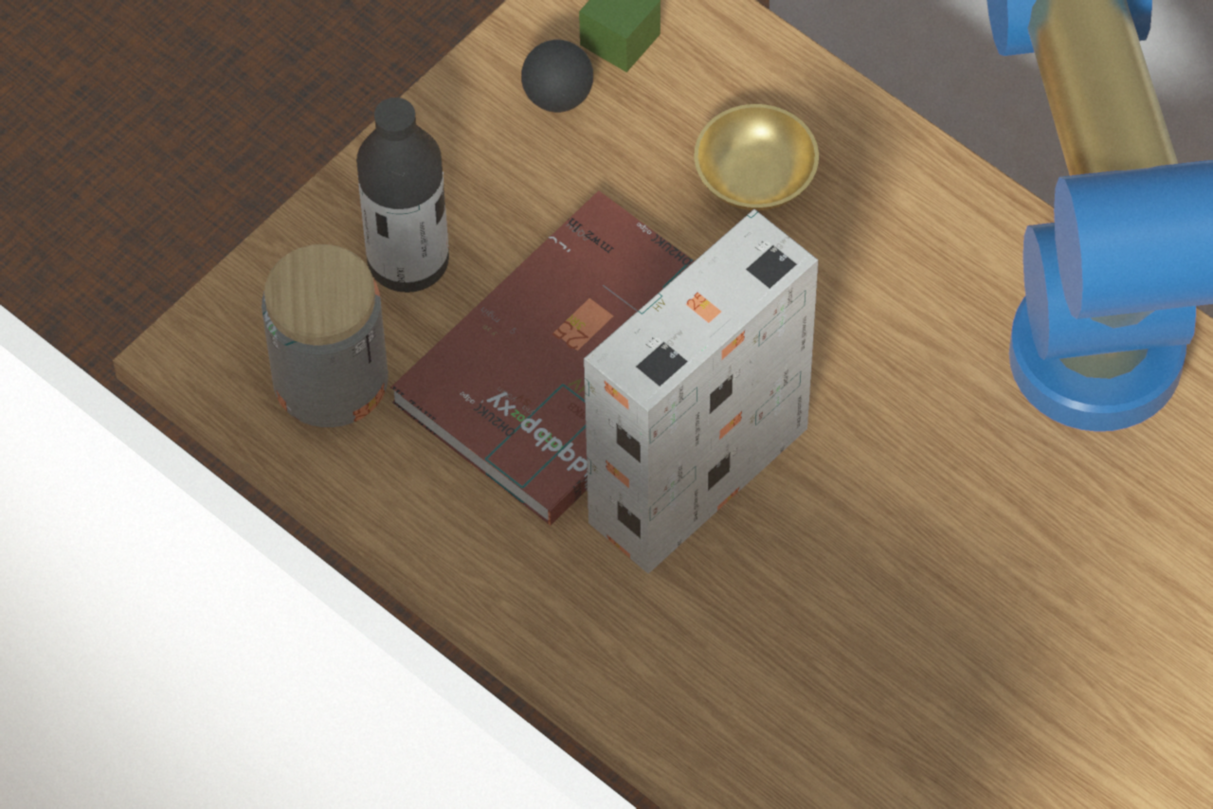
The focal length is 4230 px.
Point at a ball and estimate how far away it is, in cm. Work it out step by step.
Location: (557, 76)
Edges: (557, 40), (557, 112)
Apparent span = 112 − 40 = 72 px
Physical span ≈ 5.6 cm
Distance from the camera = focal length × physical span ÷ apparent span = 4230 × 5.6 ÷ 72 = 329.0 cm
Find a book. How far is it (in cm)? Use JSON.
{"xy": [536, 354], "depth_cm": 316.9}
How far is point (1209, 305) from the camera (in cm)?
365.4
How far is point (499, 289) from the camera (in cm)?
319.9
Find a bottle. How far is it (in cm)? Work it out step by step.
Location: (403, 200)
Edges: (360, 198), (443, 191)
Apparent span = √((443 − 360)² + (198 − 191)²) = 83 px
Physical span ≈ 6.2 cm
Distance from the camera = focal length × physical span ÷ apparent span = 4230 × 6.2 ÷ 83 = 316.0 cm
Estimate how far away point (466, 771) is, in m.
2.469
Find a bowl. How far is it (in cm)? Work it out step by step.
Location: (756, 156)
Edges: (695, 157), (818, 157)
Apparent span = 818 − 695 = 123 px
Physical span ≈ 9.5 cm
Distance from the camera = focal length × physical span ÷ apparent span = 4230 × 9.5 ÷ 123 = 326.7 cm
